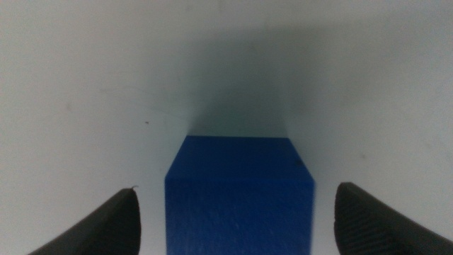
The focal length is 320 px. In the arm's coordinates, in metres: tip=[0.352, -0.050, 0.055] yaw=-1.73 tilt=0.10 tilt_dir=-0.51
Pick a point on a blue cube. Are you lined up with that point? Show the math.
Blue cube: pixel (240, 193)
Spot straight below the gripper: (236, 211)
Offset right in the image: about 0.001 m
Offset up in the image: about 0.011 m
Image right, in the arm's axes = (cos(yaw), sin(yaw)) = (cos(-1.73), sin(-1.73)) = (-0.159, -0.987)
Image up, in the arm's axes = (-sin(yaw), cos(yaw)) = (0.987, -0.159)
Move = offset right * image right + offset up * image up = 0.001 * (-0.159, -0.987) + 0.011 * (0.987, -0.159) = (0.011, -0.003) m
New position = tip + move = (0.352, -0.050) + (0.011, -0.003) = (0.363, -0.053) m
Length of the move = sqrt(0.011^2 + (-0.003)^2) = 0.011 m
Lined up (within 0.02 m)? 0.011 < 0.02, so yes
